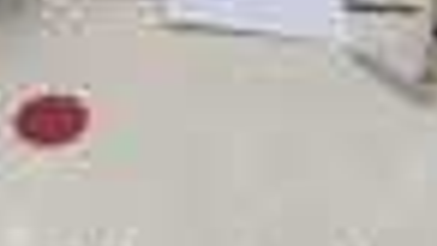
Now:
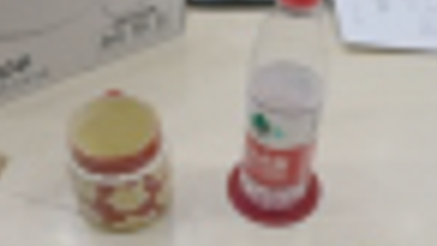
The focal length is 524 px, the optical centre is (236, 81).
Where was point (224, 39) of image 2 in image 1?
[67, 15]
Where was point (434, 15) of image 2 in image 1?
[268, 4]
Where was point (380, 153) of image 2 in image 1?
[155, 104]
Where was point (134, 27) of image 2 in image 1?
out of view
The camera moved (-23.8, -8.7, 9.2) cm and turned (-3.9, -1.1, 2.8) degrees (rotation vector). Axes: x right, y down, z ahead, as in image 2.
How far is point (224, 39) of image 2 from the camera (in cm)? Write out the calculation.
Same point in image 1: (67, 15)
Lens distortion: too large to triangulate
Depth ≈ 68.9 cm
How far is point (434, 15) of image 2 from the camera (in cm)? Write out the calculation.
Same point in image 1: (268, 4)
Lens distortion: too large to triangulate
Depth ≈ 75.2 cm
